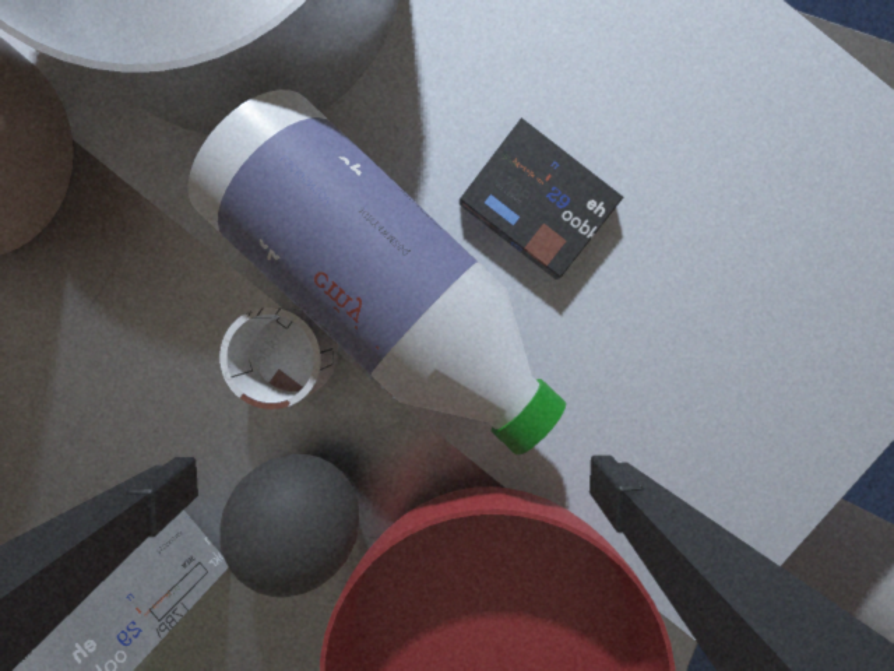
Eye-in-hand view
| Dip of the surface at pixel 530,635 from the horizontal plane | 0 deg |
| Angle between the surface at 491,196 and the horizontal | 0 deg |
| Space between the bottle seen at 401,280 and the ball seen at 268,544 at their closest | 4 centimeters |
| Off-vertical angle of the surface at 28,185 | 8 deg |
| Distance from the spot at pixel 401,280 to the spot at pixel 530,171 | 9 centimeters |
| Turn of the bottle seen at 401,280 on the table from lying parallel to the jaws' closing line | 43 deg |
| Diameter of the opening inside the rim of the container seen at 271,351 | 4 centimeters |
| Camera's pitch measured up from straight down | 4 deg |
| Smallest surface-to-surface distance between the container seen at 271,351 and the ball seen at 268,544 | 2 centimeters |
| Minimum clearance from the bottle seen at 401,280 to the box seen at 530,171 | 2 centimeters |
